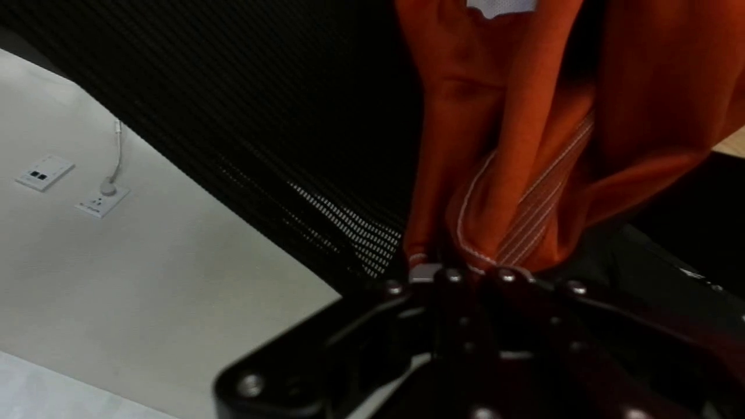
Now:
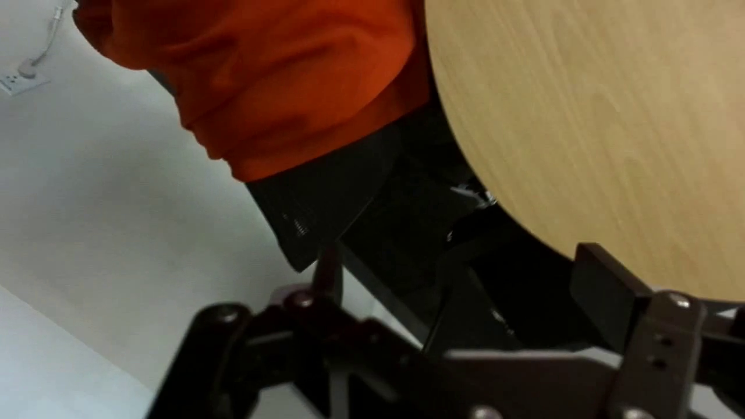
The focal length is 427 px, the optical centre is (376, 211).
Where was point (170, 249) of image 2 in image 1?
[284, 312]
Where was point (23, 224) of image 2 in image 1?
[142, 336]
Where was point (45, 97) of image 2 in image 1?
[128, 208]
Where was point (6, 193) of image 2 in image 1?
[119, 311]
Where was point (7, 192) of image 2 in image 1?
[120, 310]
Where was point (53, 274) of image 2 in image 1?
[181, 377]
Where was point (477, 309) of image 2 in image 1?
[658, 276]
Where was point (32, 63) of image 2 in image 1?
[109, 180]
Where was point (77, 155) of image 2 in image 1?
[171, 251]
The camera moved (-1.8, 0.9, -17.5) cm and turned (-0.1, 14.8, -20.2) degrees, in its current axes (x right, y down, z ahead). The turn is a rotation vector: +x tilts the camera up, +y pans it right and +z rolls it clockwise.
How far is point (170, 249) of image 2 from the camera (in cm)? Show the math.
In image 1: (284, 312)
Lens distortion: small
Without the rotation = (284, 312) rotated by (0.1, -14.8, 20.2) degrees = (127, 259)
Shift in x = 127 - 170 = -43 px
Pixels from centre = 127 - 376 = -249 px
Depth = (focal length * move right - pixels from centre * move ahead) / shift = (427 * (-1.8) - (-249) * (-17.5)) / (-43) = (-768.6 - 4357.5) / (-43) = -5126.1 / (-43) = 119.2 cm
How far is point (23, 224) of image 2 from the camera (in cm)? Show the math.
In image 1: (142, 336)
Lens distortion: small
Without the rotation = (142, 336) rotated by (0.1, -14.8, 20.2) degrees = (-66, 233)
Shift in x = -66 - 23 = -89 px
Pixels from centre = -66 - 376 = -442 px
Depth = (focal length * move right - pixels from centre * move ahead) / shift = (427 * (-1.8) - (-442) * (-17.5)) / (-89) = (-768.6 - 7735) / (-89) = -8503.6 / (-89) = 95.5 cm
